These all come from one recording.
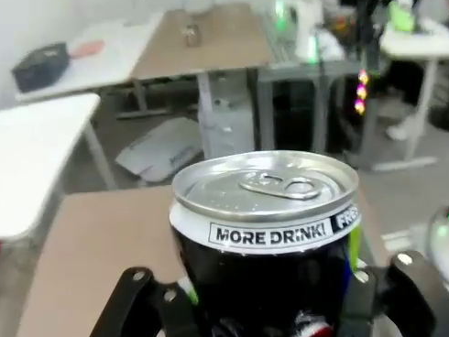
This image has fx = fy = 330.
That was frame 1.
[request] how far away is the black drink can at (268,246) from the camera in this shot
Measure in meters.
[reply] 0.088 m
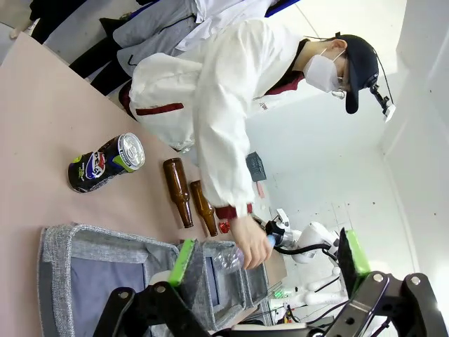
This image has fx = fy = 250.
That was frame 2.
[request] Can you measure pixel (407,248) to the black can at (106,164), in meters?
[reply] 3.662 m
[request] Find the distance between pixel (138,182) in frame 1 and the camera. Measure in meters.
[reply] 1.909 m
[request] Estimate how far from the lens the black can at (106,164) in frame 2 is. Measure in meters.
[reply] 0.345 m
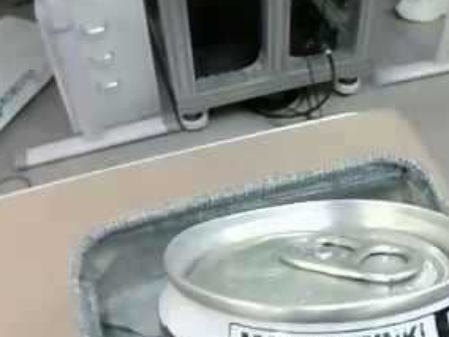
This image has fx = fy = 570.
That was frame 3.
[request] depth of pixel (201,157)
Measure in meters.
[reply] 0.466 m
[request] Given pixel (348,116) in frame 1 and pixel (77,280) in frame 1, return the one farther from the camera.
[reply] pixel (348,116) in frame 1
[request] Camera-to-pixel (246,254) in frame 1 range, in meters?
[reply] 0.089 m
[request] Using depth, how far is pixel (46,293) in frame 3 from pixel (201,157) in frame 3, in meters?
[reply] 0.165 m
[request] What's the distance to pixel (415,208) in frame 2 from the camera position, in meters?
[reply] 2.493 m
